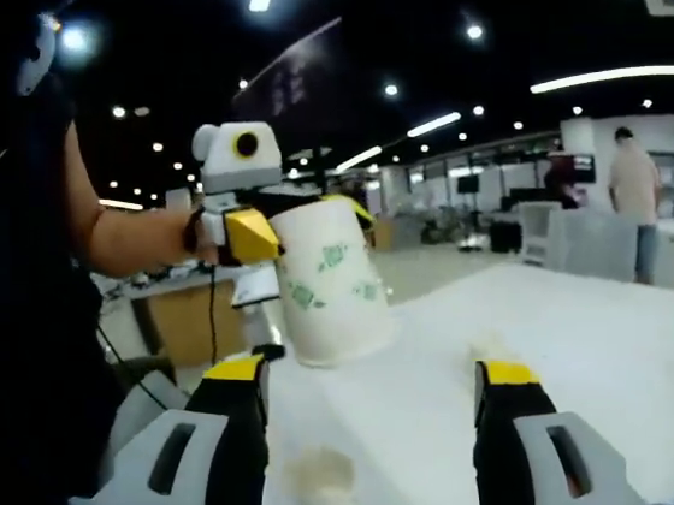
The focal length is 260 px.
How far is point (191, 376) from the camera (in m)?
1.493
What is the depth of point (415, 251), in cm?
546.4
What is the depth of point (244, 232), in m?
0.125
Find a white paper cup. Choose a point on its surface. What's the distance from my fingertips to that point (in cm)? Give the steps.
Where the fingertips would meet: pixel (389, 352), depth ≈ 12.8 cm
White paper cup: pixel (333, 293), depth ≈ 12.4 cm
Forward = object depth − fingertip depth = 12.4 − 12.8 = -0.4 cm
Right of the fingertips ≈ -2.8 cm
Down from the fingertips ≈ -3.3 cm
Total distance = √(forward² + right² + down²) = √((-0.4)² + (-2.8)² + (-3.3)²) = 4.3 cm
